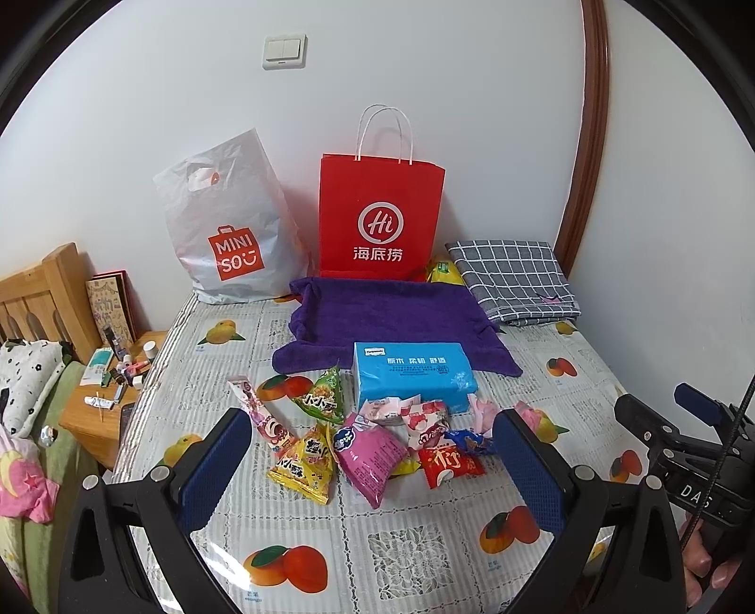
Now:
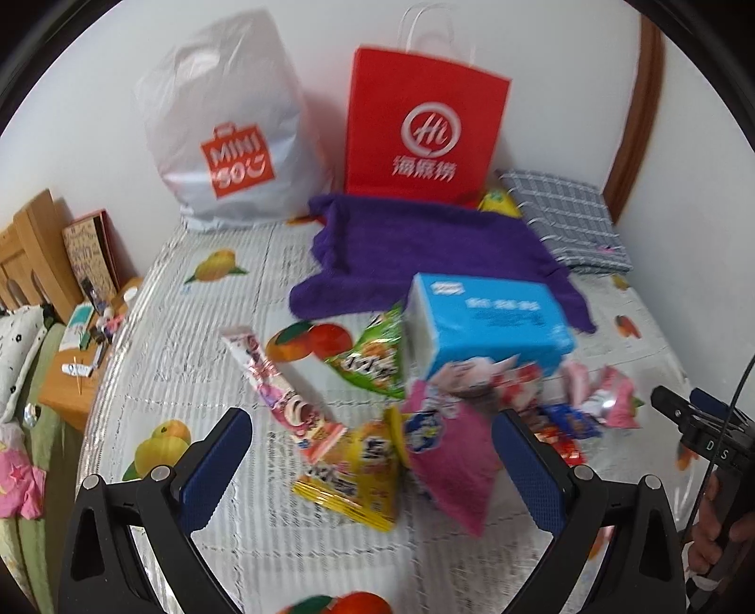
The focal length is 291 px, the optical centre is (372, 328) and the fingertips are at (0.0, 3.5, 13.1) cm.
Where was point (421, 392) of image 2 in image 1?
[352, 420]
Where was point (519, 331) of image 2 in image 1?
[426, 378]
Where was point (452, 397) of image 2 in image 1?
[371, 423]
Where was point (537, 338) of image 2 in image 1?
[441, 383]
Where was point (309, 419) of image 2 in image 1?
[280, 433]
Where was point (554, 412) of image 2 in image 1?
[455, 435]
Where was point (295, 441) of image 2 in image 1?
[271, 447]
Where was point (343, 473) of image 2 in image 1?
[295, 461]
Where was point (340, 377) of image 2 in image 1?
[302, 410]
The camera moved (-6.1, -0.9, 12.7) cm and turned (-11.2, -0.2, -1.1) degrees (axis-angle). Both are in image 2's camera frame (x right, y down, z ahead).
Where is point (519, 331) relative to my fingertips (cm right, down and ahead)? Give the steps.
Same point in image 1: (426, 378)
Lens distortion: too large to triangulate
Depth ≈ 22.5 cm
Right of the camera ≈ 12.5 cm
Down from the camera ≈ 0.3 cm
From the fingertips = (right, down, depth) - fingertips = (12.5, 0.3, 22.5) - (0.0, 3.5, 13.1) = (12.5, -3.2, 9.4) cm
If I closed now, would that point be between the fingertips? no
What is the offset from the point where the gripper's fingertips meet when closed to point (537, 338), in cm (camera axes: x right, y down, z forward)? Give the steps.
Same point in image 1: (441, 383)
Lens distortion: too large to triangulate
Depth ≈ 22.3 cm
Right of the camera ≈ 14.3 cm
Down from the camera ≈ 0.9 cm
From the fingertips = (right, down, depth) - fingertips = (14.3, 0.9, 22.3) - (0.0, 3.5, 13.1) = (14.3, -2.6, 9.2) cm
If I closed now, would that point be between the fingertips? no
